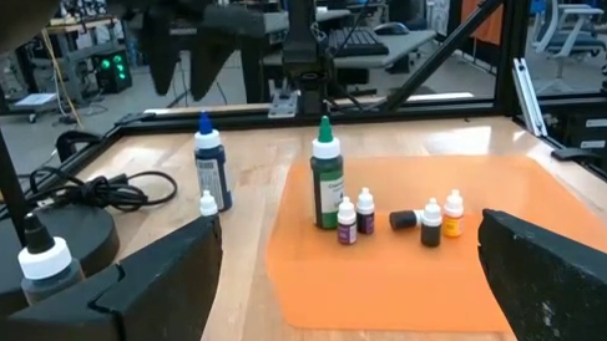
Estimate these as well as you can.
If the image centre were the origin and the x-axis pointed left, would the small dark food coloring bottle @ (50, 266)'s x value be positive or negative?
Answer:
positive
Working right-to-left across the frame, which of the blue-topped bottle @ (211, 154) and the small dark food coloring bottle @ (50, 266) gets handled last, the small dark food coloring bottle @ (50, 266) or the blue-topped bottle @ (211, 154)?
Answer:
the small dark food coloring bottle
If paint floods the photo upward from the bottom, does the blue-topped bottle @ (211, 154) stay clear of it longer than the small dark food coloring bottle @ (50, 266)?
Answer:
yes
To centre the blue-topped bottle @ (211, 154) in the frame, would a left or right pan of the camera help?
Answer:
left
